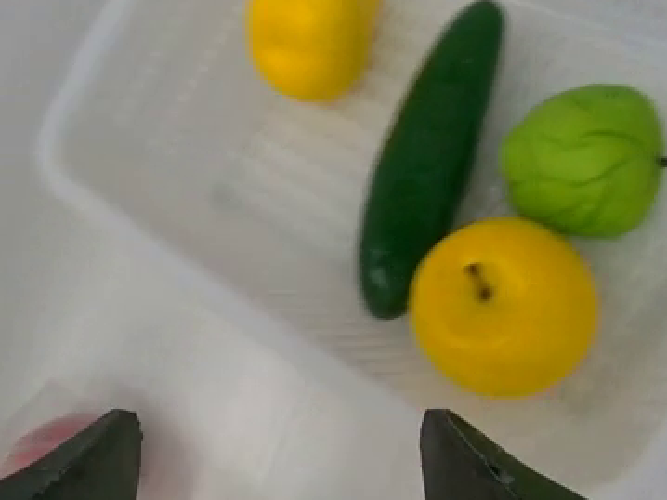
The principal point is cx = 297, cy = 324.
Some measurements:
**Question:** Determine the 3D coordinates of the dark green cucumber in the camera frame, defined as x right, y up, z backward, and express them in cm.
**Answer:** (6.0, 7.5, -35.0)

